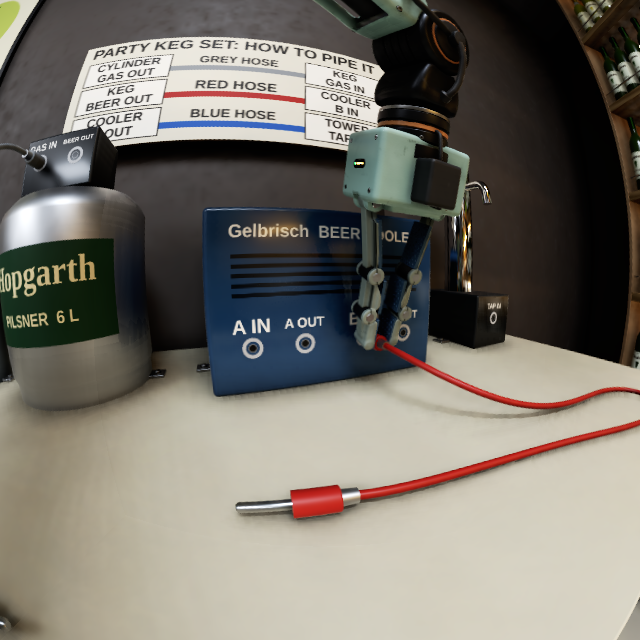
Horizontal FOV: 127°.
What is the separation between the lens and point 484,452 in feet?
0.56

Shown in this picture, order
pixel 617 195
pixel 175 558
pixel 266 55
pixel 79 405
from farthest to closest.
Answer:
pixel 617 195
pixel 266 55
pixel 79 405
pixel 175 558

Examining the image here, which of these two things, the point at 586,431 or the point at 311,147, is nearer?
the point at 586,431

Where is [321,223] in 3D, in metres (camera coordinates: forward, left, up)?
(0.285, -0.002, 0.099)

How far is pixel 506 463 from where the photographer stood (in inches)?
6.02

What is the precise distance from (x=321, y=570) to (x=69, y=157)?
1.363ft

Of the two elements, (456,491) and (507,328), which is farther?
(507,328)

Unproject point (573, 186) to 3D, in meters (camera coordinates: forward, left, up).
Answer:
(0.926, -1.258, 0.662)

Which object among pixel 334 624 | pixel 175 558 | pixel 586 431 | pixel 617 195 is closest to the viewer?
pixel 334 624

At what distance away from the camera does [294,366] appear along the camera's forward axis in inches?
11.79

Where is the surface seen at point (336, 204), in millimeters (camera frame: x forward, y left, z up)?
(530, -32, 225)

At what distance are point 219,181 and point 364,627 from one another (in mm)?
561

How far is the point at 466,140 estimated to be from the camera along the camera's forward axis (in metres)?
0.63

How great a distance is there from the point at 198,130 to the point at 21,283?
1.210 feet

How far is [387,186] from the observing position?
19.1cm

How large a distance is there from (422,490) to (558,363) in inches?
13.93

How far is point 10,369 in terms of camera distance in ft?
0.84

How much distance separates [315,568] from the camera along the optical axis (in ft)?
0.31

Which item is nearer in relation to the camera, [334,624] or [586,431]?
[334,624]

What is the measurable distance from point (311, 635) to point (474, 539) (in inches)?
3.51

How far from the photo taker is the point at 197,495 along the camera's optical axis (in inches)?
5.44

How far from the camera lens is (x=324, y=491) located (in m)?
0.13

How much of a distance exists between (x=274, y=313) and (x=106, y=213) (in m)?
0.21
